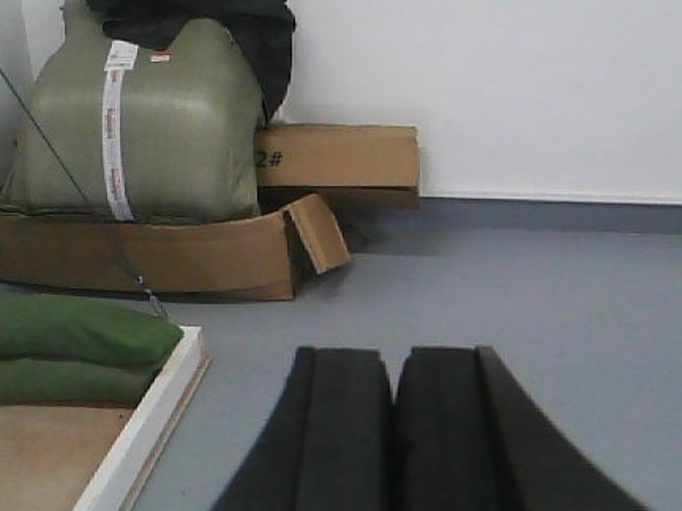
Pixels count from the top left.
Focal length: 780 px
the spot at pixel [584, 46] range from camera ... 2.19 m
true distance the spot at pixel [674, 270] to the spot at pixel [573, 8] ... 0.80 m
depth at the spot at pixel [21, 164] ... 1.94 m
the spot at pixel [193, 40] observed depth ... 2.02 m
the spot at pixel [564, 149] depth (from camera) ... 2.33 m
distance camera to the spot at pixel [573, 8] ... 2.16 m
